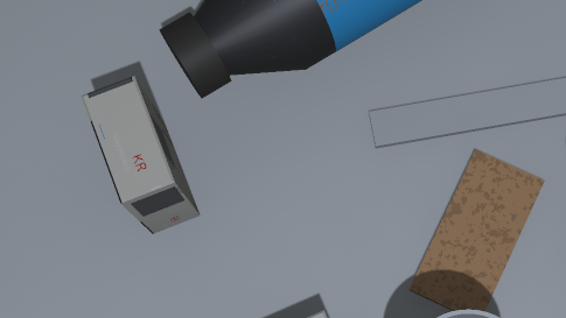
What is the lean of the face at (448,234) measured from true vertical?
90°
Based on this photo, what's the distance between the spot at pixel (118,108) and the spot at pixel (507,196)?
0.150 m
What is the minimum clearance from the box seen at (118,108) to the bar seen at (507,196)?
0.086 m
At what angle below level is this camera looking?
74°
